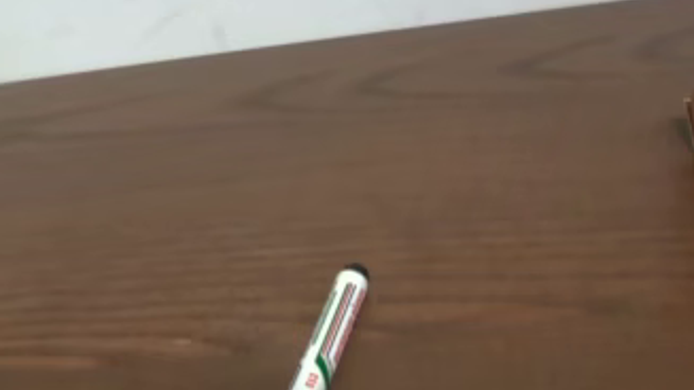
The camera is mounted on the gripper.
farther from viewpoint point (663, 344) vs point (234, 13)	point (234, 13)
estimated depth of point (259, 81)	54.6 cm
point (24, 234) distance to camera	40.0 cm
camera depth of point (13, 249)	38.9 cm
